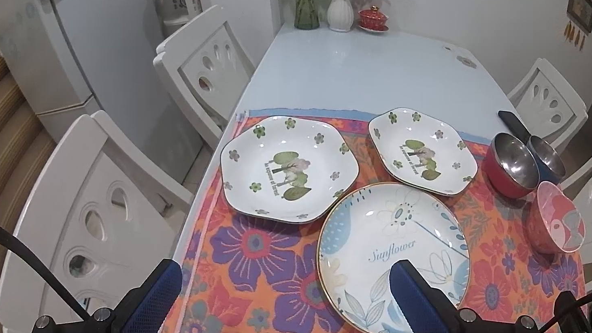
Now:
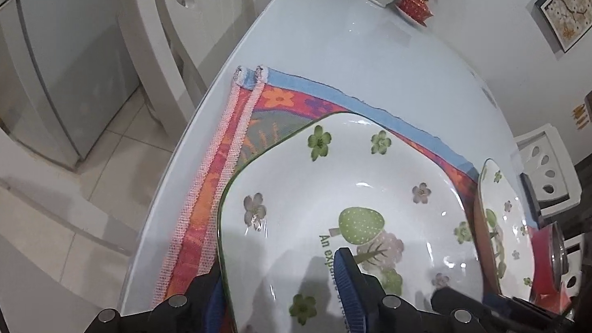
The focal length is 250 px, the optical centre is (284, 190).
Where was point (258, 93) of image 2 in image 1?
[244, 123]
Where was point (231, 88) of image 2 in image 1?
[234, 124]
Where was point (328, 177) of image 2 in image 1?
[268, 144]
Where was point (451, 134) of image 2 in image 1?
[381, 104]
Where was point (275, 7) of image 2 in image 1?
[258, 73]
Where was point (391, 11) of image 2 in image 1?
[357, 31]
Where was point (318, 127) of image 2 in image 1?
[258, 127]
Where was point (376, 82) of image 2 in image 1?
[316, 95]
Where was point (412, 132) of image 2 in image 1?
[335, 114]
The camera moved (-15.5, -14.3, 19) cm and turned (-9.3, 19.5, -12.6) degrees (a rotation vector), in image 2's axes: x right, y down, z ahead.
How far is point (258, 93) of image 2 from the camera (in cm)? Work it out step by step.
In image 1: (244, 123)
Lens distortion: small
With the camera's turn undone = (244, 123) rotated by (9.3, -19.5, 12.6) degrees = (167, 47)
Parallax in x = 167 - 258 = -91 px
Pixels from centre = 167 - 284 = -117 px
Depth = (focal length × move right - pixels from centre × move ahead) / parallax = (250 × (-15.5) - (-117) × 19) / (-91) = (-3875 - (-2223)) / (-91) = -1652 / (-91) = 18.2 cm
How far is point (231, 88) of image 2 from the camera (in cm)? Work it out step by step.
In image 1: (234, 124)
Lens distortion: too large to triangulate
Depth ≈ 18.6 cm
